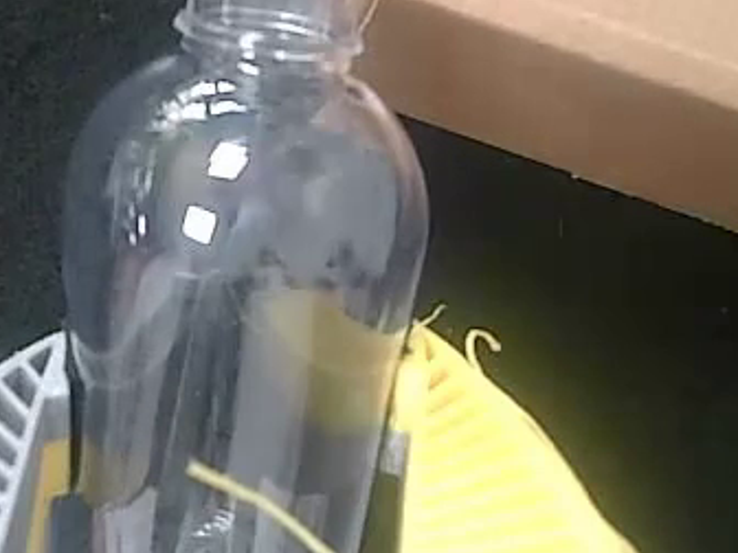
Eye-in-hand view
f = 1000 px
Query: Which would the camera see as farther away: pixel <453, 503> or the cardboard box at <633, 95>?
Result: cardboard box at <633, 95>
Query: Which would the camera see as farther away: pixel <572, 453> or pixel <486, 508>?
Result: pixel <572, 453>
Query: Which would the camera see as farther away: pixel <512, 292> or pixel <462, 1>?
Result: pixel <512, 292>
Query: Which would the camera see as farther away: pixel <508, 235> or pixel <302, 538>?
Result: pixel <508, 235>
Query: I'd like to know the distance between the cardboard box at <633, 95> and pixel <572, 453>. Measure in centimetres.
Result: 6.8
